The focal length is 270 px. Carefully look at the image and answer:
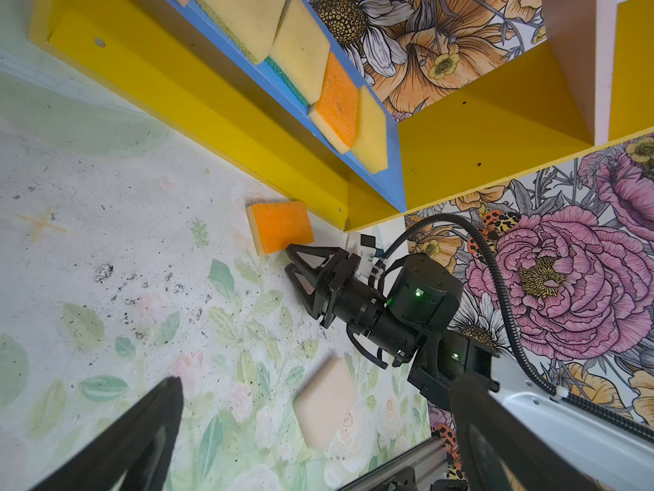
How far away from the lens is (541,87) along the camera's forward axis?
0.419 metres

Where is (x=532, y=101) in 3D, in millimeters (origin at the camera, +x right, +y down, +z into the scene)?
(311, -204, 421)

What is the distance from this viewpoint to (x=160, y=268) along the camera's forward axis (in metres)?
0.294

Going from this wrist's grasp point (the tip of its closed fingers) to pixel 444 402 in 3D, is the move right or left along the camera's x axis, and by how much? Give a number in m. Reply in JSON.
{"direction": "right", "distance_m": 0.131}

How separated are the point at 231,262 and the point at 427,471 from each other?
62.6 cm

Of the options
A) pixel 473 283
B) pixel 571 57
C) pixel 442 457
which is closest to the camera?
pixel 571 57

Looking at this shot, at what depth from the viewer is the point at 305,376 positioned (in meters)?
0.424

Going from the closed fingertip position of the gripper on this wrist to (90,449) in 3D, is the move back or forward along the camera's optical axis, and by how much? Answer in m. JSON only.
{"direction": "back", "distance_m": 0.031}

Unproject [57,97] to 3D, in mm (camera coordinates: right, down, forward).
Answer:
(-259, -133, 252)

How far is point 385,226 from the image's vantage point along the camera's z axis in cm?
77.3

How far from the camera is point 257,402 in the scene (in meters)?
0.351

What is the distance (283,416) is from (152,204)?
0.990 feet

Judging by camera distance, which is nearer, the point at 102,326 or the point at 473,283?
the point at 102,326

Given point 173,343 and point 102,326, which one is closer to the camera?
point 102,326

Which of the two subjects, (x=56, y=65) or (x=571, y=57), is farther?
(x=571, y=57)

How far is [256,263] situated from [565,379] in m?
0.726

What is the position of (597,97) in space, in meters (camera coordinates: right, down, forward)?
(0.286, -0.146, 0.296)

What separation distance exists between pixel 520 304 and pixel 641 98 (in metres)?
0.503

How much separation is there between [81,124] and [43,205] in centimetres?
8.7

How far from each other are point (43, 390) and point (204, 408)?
0.139 meters

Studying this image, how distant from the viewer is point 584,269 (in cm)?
66.3

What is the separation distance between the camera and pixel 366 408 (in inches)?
20.69

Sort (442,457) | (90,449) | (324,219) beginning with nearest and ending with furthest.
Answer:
(90,449), (324,219), (442,457)

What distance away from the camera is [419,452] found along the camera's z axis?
635mm

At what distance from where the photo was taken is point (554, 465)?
65mm

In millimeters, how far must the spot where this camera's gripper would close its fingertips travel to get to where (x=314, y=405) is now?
347

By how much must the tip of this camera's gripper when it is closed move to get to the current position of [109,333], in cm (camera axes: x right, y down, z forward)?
(-19.6, 2.7, 15.3)
